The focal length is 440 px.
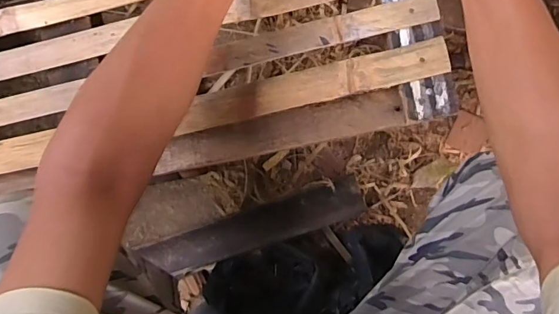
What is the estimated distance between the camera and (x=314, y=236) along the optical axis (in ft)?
2.596

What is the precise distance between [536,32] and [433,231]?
0.892 feet

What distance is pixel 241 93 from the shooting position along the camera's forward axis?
42.7 cm

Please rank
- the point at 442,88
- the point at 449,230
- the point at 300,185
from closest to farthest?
the point at 442,88, the point at 449,230, the point at 300,185

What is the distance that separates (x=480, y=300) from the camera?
0.470 m

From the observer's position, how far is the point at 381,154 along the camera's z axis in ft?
2.600

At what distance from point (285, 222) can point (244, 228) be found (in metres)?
0.077

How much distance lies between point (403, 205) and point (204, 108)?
18.86 inches

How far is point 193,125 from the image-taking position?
1.408 feet

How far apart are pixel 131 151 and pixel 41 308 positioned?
0.116 metres

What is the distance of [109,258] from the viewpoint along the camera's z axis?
0.287 meters

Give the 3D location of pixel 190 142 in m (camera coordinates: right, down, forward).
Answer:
(-0.092, -0.015, 0.457)

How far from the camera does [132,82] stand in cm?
30.9

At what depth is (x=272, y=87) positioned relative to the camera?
426 mm

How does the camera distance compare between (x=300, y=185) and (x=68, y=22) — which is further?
(x=300, y=185)

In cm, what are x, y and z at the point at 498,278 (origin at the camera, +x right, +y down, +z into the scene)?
(22.9, 12.8, 46.6)

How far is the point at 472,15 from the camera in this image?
1.158ft

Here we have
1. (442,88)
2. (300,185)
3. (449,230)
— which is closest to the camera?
(442,88)

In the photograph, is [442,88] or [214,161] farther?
[214,161]

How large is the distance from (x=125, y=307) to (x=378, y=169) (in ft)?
1.610

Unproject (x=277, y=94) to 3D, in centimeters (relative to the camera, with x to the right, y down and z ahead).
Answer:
(-0.3, -6.1, 42.6)

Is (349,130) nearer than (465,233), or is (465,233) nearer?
(349,130)
